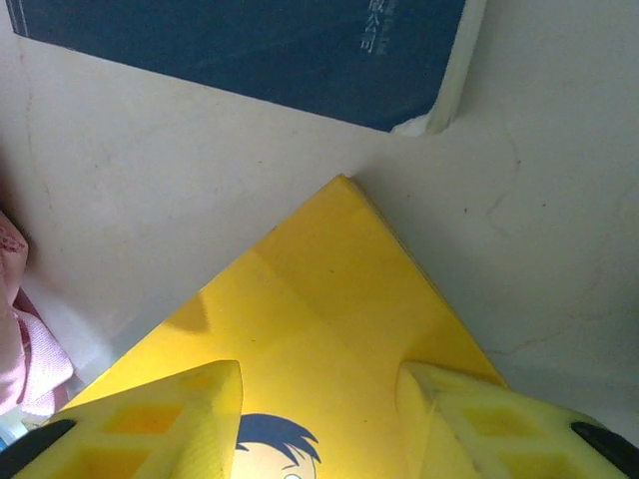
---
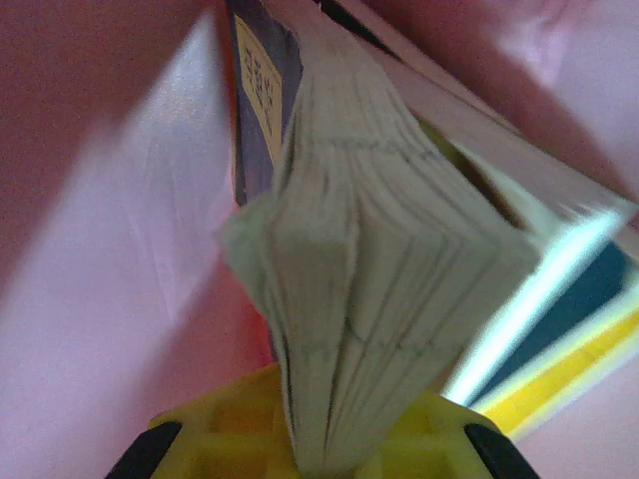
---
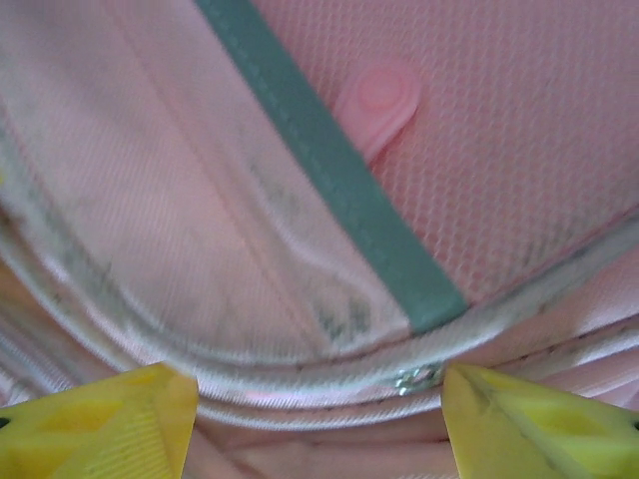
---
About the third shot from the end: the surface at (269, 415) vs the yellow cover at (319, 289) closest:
The yellow cover at (319, 289)
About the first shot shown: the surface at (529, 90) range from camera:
6.5 cm
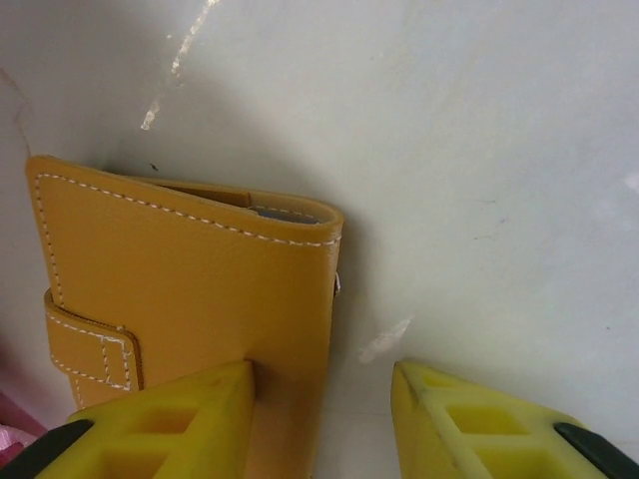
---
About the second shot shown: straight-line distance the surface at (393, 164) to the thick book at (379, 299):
2.2 cm
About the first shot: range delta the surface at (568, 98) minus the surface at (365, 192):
-2.6 cm
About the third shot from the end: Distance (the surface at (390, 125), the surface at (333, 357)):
3.9 cm
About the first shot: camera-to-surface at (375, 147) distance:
8.3 cm
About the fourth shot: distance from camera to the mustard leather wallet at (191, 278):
8.3 cm
